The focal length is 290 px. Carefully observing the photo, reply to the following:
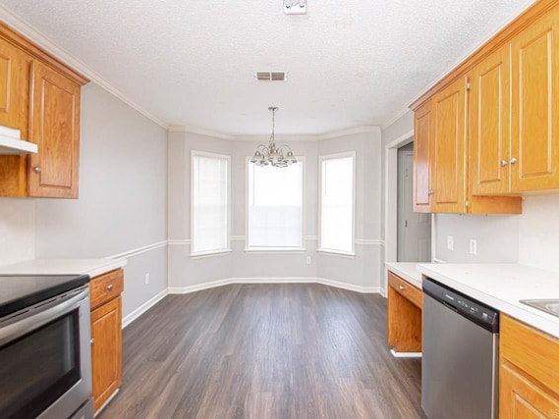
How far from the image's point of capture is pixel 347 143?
4765 millimetres

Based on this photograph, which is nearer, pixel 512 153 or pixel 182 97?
pixel 512 153

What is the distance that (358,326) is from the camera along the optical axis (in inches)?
132

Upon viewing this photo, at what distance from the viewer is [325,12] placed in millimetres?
1859

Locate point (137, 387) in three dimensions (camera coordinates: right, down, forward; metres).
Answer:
(-1.07, 1.34, 2.24)

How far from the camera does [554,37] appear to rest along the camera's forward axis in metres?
1.35

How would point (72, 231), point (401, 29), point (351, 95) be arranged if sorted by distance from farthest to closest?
1. point (351, 95)
2. point (72, 231)
3. point (401, 29)

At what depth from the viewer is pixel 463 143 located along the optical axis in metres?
2.03

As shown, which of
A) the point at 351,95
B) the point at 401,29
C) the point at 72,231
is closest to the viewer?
the point at 401,29

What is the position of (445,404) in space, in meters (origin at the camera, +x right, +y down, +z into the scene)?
(0.92, 1.08, 1.62)

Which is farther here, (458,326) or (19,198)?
(19,198)

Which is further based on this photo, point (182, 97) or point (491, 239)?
point (182, 97)

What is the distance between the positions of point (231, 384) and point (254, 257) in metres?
3.01

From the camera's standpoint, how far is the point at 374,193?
458cm

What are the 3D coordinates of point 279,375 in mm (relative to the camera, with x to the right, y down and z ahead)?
(1, 1346, 2387)

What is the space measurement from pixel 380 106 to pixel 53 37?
3.24m

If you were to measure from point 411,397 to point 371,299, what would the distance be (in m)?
2.18

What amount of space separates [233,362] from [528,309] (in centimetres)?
221

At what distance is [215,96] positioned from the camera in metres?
3.30

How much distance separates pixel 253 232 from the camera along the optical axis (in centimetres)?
525

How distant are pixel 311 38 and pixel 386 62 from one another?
76 centimetres

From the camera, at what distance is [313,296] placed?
4402 millimetres

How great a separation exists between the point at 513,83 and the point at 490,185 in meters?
0.58
